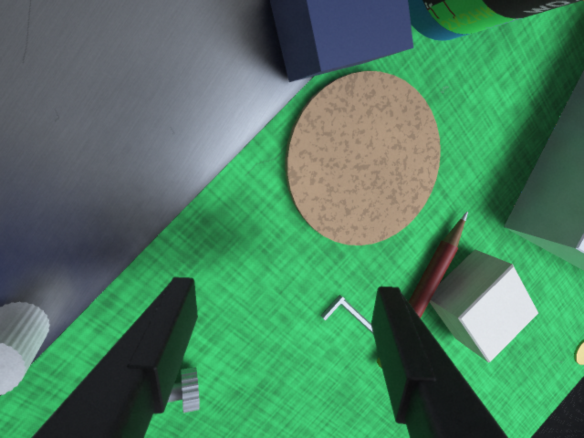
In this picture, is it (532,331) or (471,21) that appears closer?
(471,21)

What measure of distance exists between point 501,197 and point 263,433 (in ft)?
0.657

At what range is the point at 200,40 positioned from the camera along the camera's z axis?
151mm

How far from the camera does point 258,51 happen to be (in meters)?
0.160

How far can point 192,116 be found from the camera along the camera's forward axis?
6.18 inches

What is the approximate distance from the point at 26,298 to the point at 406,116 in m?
0.193

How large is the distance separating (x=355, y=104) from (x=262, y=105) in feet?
0.148

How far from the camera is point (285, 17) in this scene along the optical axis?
5.75 inches

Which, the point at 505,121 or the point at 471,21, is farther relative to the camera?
the point at 505,121

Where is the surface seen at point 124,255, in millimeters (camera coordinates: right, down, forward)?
(-74, 16, 161)

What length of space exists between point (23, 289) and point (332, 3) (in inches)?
6.54

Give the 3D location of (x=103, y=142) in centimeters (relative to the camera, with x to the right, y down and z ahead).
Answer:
(-7.7, -3.1, 14.8)

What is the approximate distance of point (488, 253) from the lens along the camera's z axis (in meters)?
0.232

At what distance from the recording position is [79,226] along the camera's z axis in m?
0.153

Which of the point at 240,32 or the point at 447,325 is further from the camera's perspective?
the point at 447,325

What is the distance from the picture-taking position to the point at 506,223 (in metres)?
0.229

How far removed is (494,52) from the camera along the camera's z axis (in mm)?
198

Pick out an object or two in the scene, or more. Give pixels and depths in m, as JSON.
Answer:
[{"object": "block", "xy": [338, 33], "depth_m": 0.131}, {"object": "cap", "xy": [19, 340], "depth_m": 0.133}, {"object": "bolt", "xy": [187, 390], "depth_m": 0.167}, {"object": "hex key", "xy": [349, 308], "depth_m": 0.203}, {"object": "pen", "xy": [435, 269], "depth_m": 0.210}, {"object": "coaster", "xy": [362, 158], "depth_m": 0.183}]
